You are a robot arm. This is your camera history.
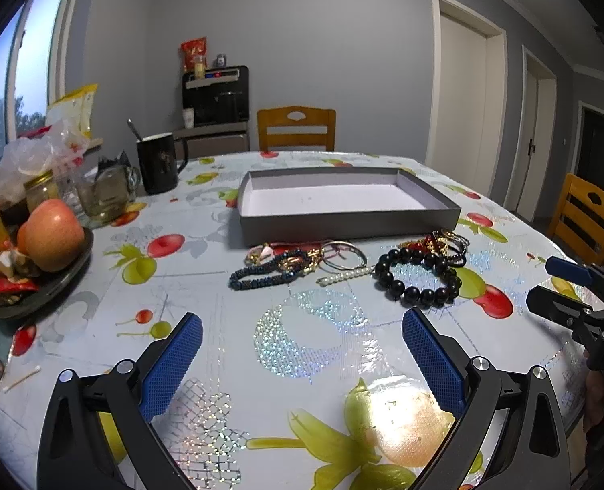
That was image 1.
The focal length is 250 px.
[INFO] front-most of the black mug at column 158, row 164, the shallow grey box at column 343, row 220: shallow grey box
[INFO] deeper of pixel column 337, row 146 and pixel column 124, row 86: pixel column 337, row 146
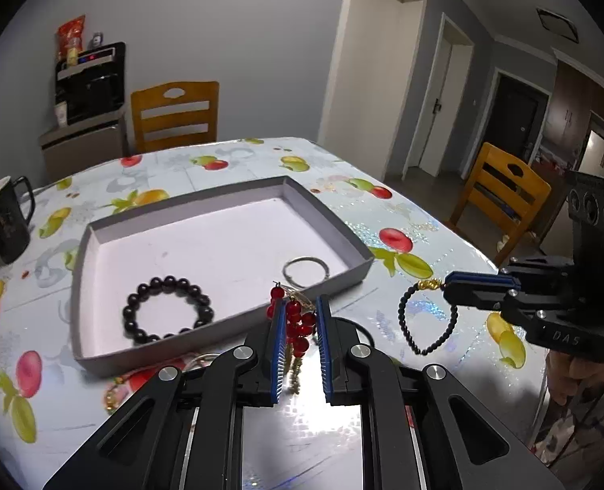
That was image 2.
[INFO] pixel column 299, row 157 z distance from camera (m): 0.535
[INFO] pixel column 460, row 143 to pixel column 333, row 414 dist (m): 3.902
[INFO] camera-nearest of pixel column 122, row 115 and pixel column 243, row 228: pixel column 243, row 228
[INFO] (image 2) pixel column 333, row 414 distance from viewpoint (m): 0.154
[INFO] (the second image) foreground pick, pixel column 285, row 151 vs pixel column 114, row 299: pixel column 114, row 299
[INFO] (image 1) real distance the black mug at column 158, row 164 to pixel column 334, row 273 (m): 0.400
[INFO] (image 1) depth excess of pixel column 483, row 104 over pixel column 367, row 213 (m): 1.255
